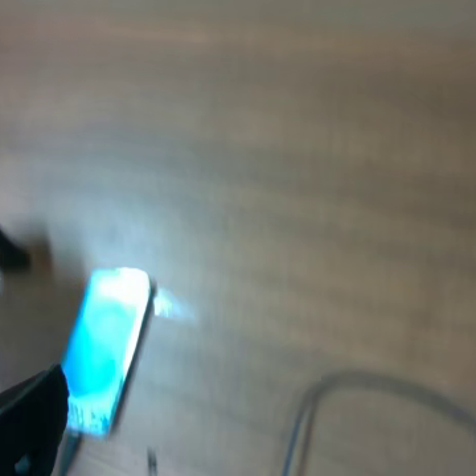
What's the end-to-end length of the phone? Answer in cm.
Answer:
15.7 cm
